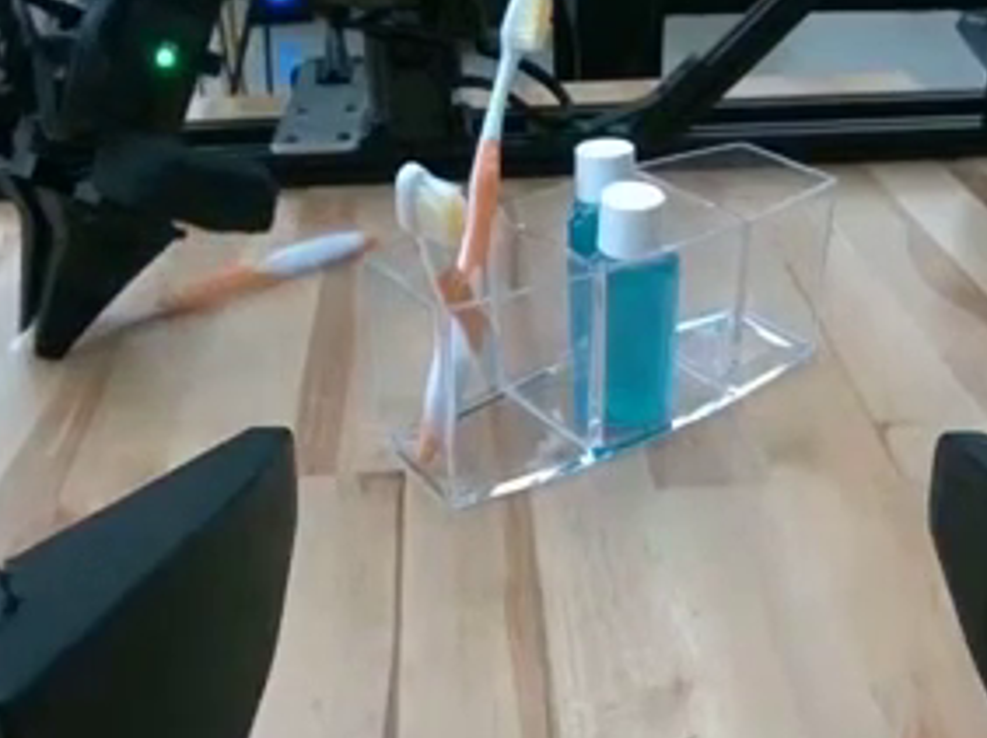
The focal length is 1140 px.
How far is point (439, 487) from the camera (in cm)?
39.8
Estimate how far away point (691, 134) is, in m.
0.671
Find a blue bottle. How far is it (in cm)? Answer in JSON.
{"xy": [631, 211], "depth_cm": 38.8}
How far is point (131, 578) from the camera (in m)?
0.074
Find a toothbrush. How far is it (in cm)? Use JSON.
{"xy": [330, 250], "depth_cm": 56.9}
